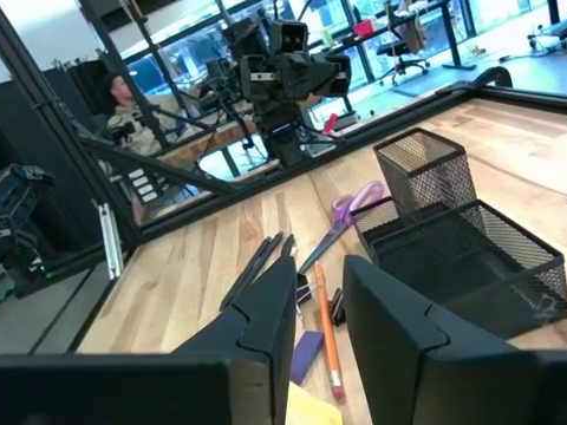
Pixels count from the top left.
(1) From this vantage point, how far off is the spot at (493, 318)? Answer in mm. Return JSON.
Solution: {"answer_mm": 252}
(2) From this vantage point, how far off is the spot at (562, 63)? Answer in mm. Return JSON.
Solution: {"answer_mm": 3169}
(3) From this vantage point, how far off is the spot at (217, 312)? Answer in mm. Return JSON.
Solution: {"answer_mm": 441}
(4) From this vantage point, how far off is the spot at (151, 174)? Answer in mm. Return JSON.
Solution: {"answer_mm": 848}
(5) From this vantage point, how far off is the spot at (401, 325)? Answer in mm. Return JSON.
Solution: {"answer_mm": 66}
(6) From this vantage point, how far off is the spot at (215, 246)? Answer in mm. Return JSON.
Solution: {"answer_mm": 613}
